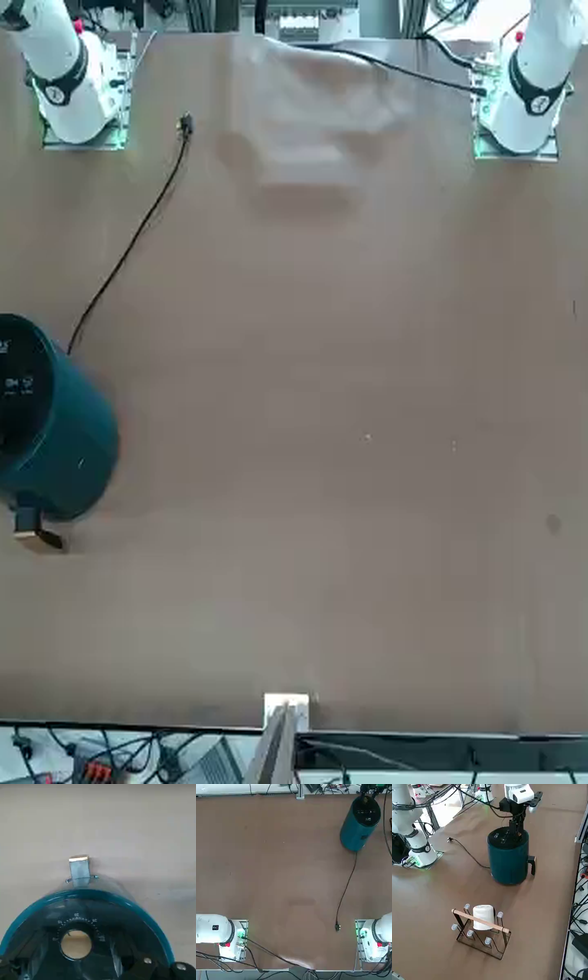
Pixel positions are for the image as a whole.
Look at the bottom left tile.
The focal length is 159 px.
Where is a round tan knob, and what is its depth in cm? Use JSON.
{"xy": [75, 944], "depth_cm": 15.3}
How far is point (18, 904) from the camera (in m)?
0.446
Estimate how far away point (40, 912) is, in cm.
17.1
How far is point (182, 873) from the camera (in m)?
0.416
